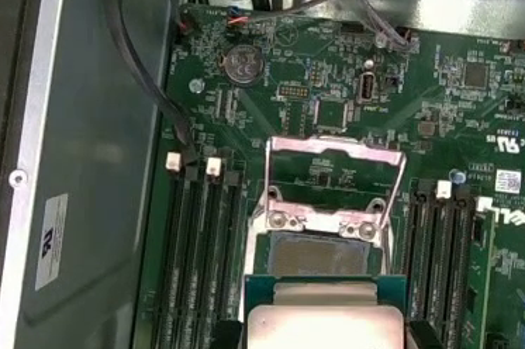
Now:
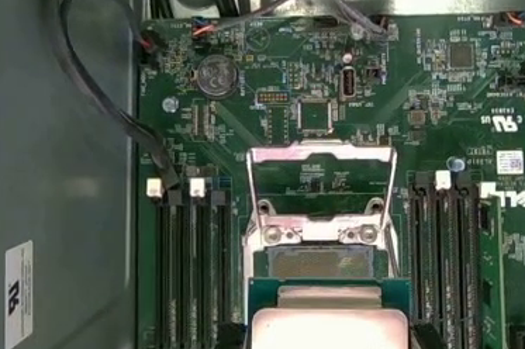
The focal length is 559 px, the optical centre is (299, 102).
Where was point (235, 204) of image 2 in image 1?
[246, 187]
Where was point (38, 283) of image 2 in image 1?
[67, 233]
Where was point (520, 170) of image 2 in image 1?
[516, 190]
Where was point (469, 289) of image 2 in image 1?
[454, 294]
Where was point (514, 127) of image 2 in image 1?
[516, 149]
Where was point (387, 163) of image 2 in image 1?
[395, 167]
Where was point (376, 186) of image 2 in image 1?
[380, 187]
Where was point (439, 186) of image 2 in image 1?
[440, 195]
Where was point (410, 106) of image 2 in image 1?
[421, 116]
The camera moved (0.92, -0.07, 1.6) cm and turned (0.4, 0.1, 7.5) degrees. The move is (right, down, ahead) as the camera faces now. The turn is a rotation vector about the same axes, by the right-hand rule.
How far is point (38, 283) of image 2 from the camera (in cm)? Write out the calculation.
In image 1: (67, 233)
Lens distortion: small
With the camera's turn undone = (67, 233) rotated by (-0.4, -0.1, -7.5) degrees = (85, 267)
Parallax in x = 85 − 38 = 47 px
Pixels from centre = 85 − 299 = -214 px
Depth = (focal length × move right − pixels from centre × move ahead) / parallax = (559 × 0.92 − (-214) × 1.6) / 47 = (514.28 − (-342.4)) / 47 = 856.68 / 47 = 18.2 cm
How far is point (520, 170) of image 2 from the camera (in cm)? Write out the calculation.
In image 1: (516, 190)
Lens distortion: small
With the camera's turn undone = (516, 190) rotated by (-0.4, -0.1, -7.5) degrees = (525, 165)
Parallax in x = 525 − 520 = 5 px, too small to triangulate
Depth ≈ 27.4 cm
